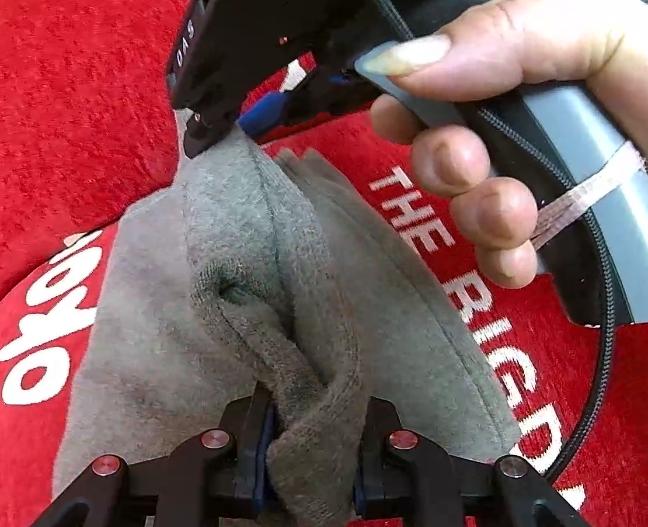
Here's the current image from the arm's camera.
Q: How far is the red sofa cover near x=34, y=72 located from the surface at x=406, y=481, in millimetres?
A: I'd say 409mm.
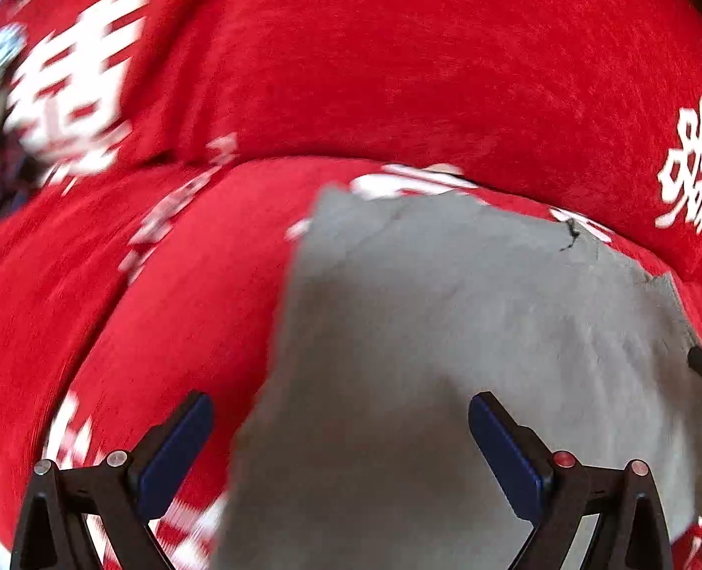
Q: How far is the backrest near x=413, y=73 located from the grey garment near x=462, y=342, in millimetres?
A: I'd say 222mm.
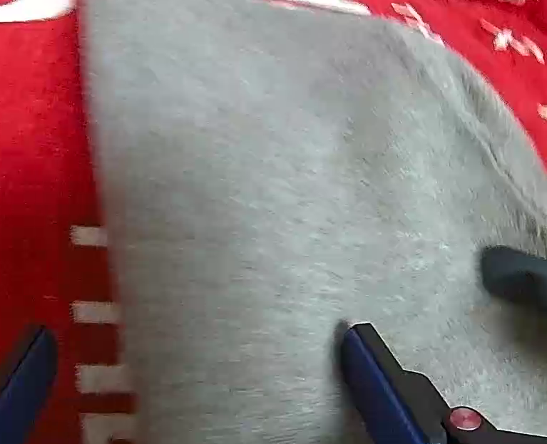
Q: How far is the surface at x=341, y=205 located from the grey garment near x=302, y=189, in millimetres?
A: I'd say 15mm.
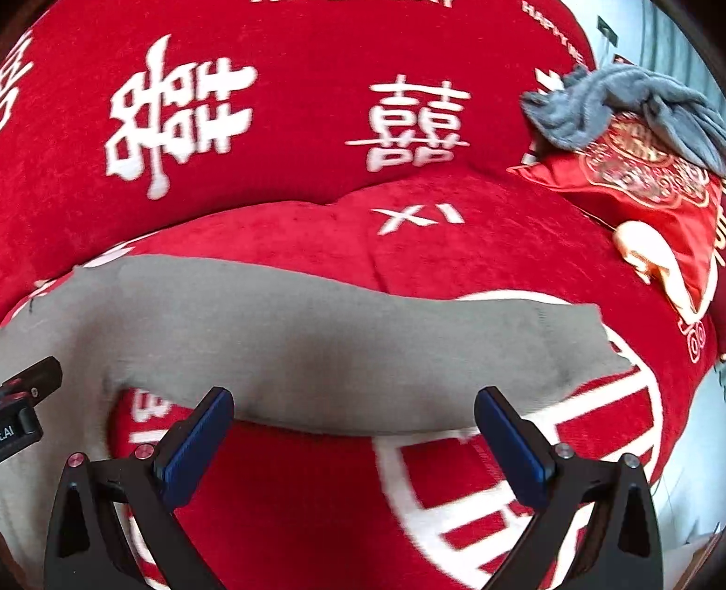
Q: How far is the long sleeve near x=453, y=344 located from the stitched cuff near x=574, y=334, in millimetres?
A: I'd say 109mm.
